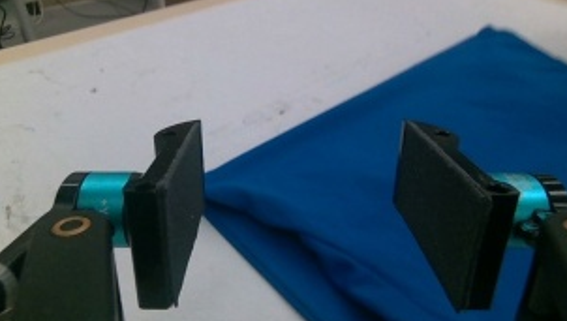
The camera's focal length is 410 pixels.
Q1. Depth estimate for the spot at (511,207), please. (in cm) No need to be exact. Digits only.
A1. 7

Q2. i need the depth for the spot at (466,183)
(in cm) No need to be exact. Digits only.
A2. 8

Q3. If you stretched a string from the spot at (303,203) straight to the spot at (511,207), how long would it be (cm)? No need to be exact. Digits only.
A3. 15

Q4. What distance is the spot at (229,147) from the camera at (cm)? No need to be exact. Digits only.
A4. 27

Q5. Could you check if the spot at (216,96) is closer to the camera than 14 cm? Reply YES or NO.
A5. NO

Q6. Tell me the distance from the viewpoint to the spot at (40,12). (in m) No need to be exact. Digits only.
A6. 2.13

